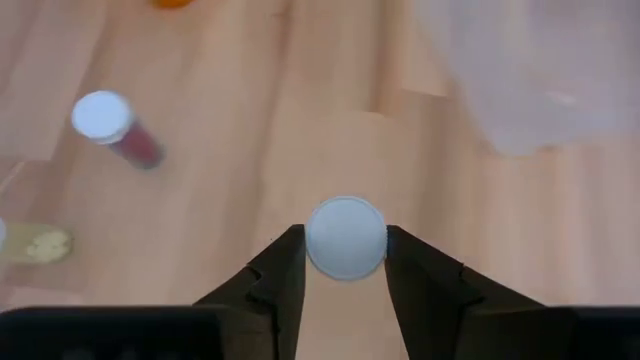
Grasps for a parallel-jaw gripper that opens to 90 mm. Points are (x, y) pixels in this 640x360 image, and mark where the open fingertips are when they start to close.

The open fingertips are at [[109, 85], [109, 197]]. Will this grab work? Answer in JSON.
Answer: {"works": true}

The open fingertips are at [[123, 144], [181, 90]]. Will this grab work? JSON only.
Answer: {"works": false, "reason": "finger_hits_object"}

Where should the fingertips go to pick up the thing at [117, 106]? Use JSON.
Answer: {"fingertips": [[95, 165], [156, 109]]}

